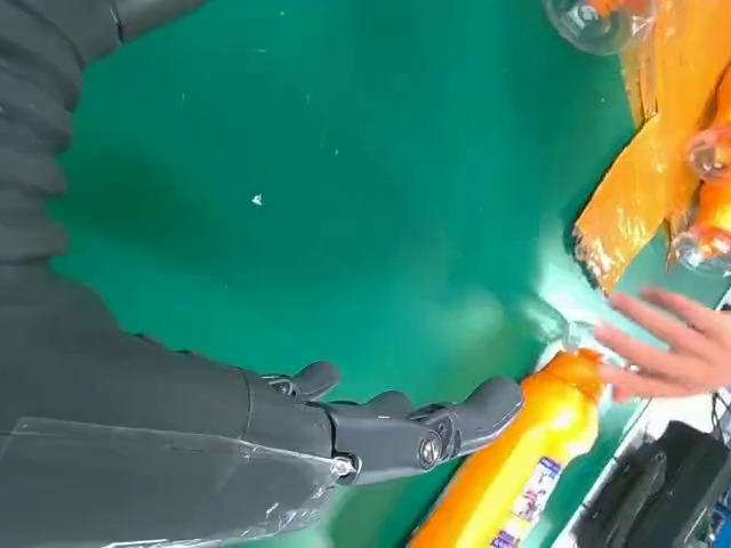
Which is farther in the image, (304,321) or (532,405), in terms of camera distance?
(532,405)

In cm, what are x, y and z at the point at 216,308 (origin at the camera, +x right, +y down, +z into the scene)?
(-7.0, 1.7, 24.1)

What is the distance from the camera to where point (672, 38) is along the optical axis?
1.220 ft

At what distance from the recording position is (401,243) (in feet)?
0.969

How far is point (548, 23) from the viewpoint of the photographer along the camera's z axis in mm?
297

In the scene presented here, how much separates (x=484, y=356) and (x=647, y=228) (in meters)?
0.221

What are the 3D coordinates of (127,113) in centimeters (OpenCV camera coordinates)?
(-8.8, -5.9, 18.9)

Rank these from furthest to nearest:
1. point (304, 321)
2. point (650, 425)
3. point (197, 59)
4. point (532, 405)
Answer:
point (650, 425) → point (532, 405) → point (304, 321) → point (197, 59)

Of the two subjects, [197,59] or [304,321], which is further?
[304,321]

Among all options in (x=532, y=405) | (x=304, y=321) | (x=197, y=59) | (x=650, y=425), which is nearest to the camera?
(x=197, y=59)

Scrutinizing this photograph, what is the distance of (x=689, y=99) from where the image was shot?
42.2 cm

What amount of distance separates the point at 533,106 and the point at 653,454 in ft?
2.043

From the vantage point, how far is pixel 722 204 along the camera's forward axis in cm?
47.5

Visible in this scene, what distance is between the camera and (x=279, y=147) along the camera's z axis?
228 mm

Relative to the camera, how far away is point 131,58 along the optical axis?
18.4cm

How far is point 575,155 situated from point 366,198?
193 millimetres

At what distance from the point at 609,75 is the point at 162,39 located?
0.311 m

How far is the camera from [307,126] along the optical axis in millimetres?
233

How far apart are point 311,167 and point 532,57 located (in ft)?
0.540

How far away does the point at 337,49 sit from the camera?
0.226 m

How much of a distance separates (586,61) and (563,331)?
244mm

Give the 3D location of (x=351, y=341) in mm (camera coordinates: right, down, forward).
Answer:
(-8, 41, 302)

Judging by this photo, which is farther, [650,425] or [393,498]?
[650,425]
